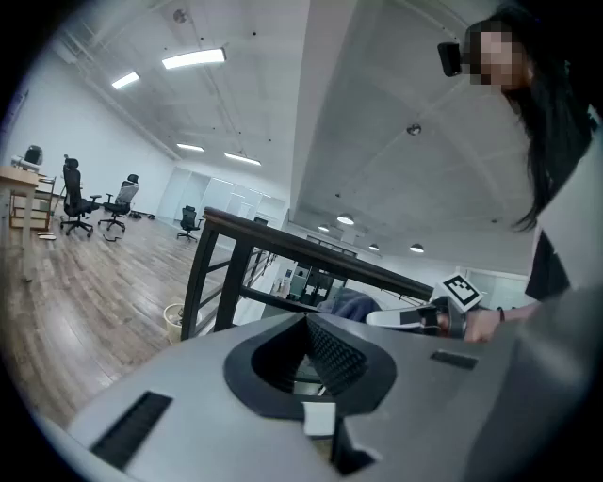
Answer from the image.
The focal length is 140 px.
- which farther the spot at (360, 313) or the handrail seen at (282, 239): The handrail seen at (282, 239).
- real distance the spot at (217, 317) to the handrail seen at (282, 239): 16.5 in.
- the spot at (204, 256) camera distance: 19.2 in.
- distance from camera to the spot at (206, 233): 18.7 in.
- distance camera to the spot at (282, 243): 19.7 in.
